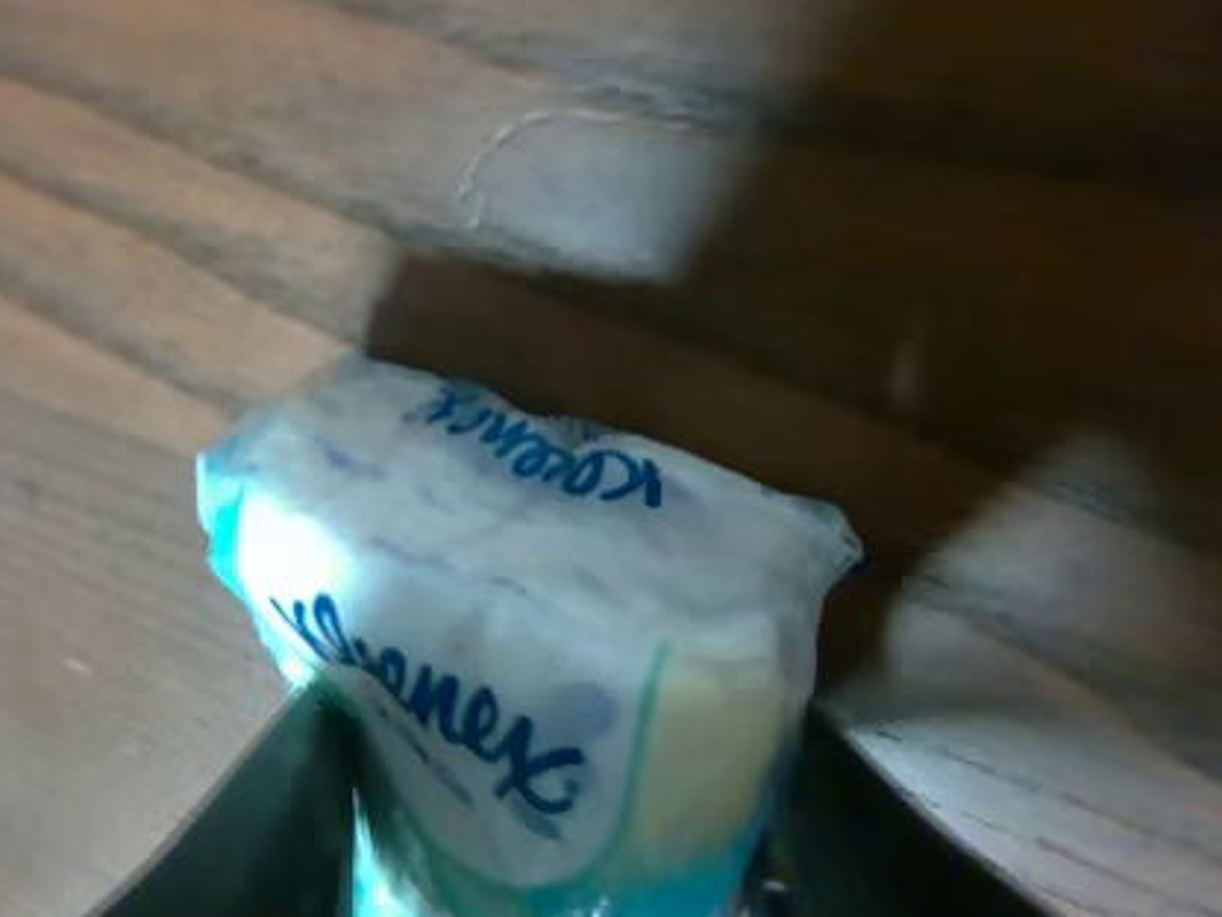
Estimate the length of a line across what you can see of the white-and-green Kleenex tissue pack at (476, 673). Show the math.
Real size ≈ 4.6 cm
Edges: (249, 604), (786, 767)
Size in the image = √((786 - 249)² + (767 - 604)²) = 561 px
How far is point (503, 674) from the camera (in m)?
0.067
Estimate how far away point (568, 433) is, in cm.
8.2
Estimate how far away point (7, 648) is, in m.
0.160
